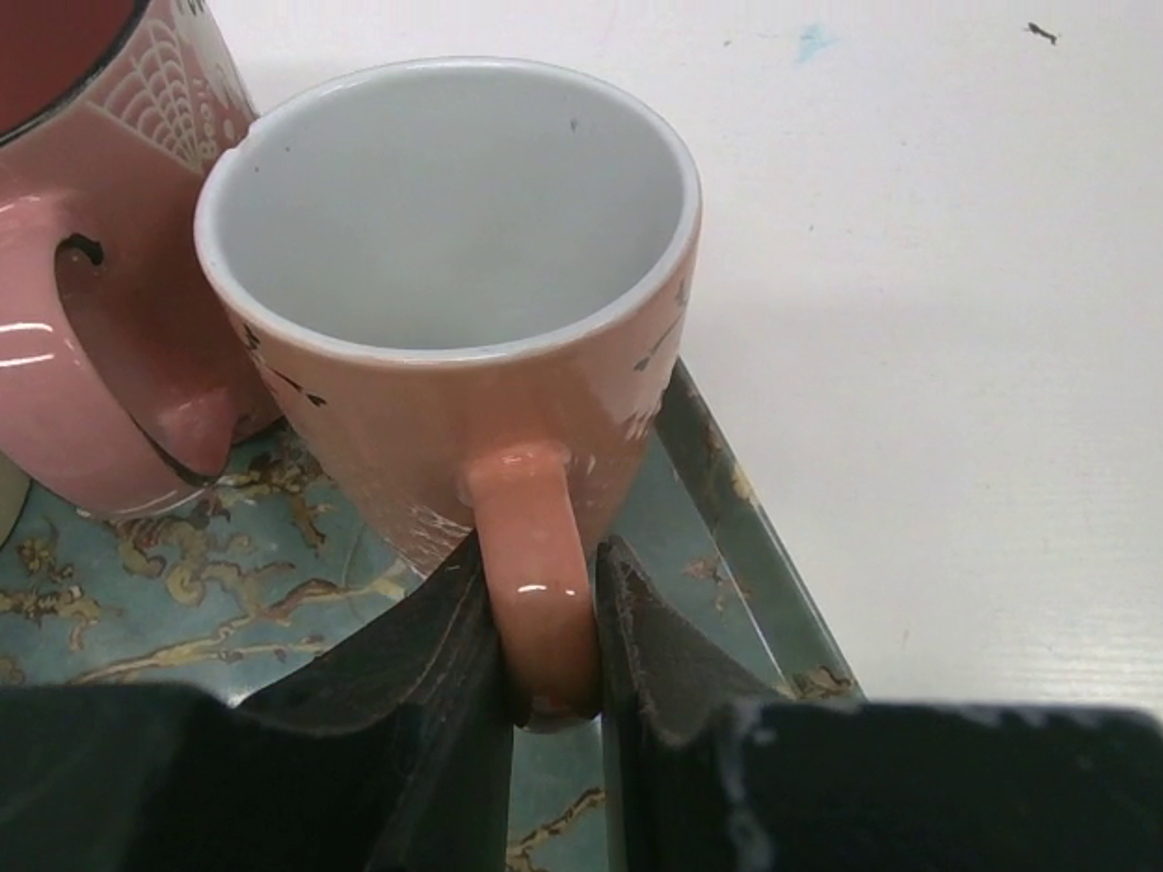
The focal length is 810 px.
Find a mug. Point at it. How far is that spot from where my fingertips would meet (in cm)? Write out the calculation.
Where the fingertips would meet: pixel (558, 544), depth ≈ 14.9 cm
Mug: pixel (449, 209), depth ≈ 16.2 cm
Forward = object depth - fingertip depth = 16.2 - 14.9 = 1.3 cm
Right of the fingertips ≈ -2.2 cm
Down from the fingertips ≈ -6.6 cm
Straight-line distance = √(forward² + right² + down²) = √(1.3² + (-2.2)² + (-6.6)²) = 7.1 cm
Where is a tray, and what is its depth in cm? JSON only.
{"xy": [209, 594], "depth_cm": 21.1}
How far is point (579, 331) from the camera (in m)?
0.111
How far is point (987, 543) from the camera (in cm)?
22.6
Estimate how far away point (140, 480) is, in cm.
13.0
